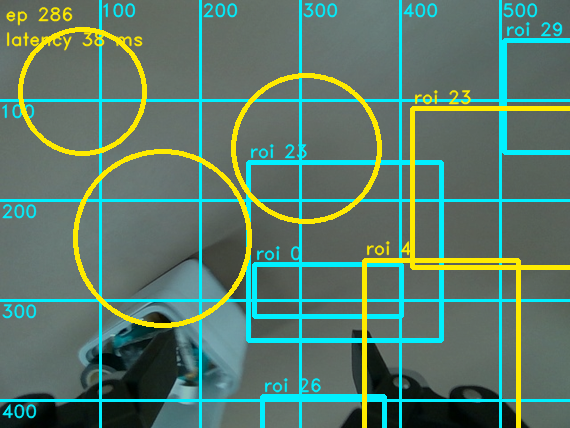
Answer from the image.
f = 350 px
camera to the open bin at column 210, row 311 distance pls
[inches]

16.4 in

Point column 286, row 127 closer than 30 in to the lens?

yes

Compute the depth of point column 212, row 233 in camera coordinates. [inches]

18.2 in

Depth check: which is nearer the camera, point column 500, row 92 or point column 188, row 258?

point column 500, row 92

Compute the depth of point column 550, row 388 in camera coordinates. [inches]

20.3 in

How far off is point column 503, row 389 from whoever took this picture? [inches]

20.6 in

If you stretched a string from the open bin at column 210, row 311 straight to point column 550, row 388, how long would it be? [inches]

20.5 in

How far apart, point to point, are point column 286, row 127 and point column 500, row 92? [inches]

9.5 in

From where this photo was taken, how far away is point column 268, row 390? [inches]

22.0 in

